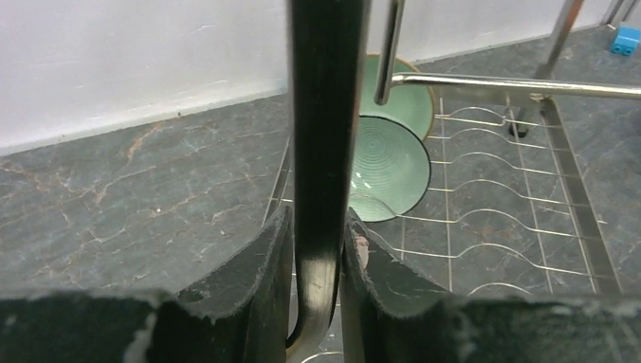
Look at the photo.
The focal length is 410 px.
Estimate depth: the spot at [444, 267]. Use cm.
40.4 centimeters

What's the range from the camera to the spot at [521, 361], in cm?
3.1 centimeters

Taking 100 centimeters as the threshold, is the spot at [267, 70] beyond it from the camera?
no

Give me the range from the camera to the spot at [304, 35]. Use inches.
2.6 inches

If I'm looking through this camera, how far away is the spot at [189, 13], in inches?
19.2 inches

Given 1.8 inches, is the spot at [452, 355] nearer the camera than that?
yes

